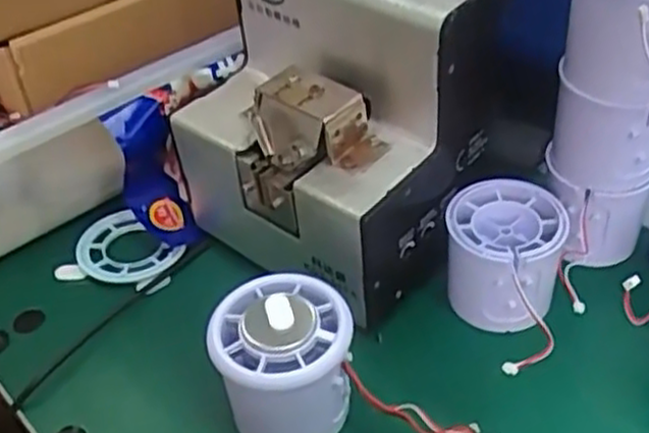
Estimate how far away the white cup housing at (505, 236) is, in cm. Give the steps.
Edge pixels: (507, 178), (507, 333)
Physical size ~ 7.4 cm
Apparent size = 333 - 178 = 155 px
Focal length ~ 780 px
Distance = focal length * physical size / apparent size = 780 * 7.4 / 155 = 37.2 cm
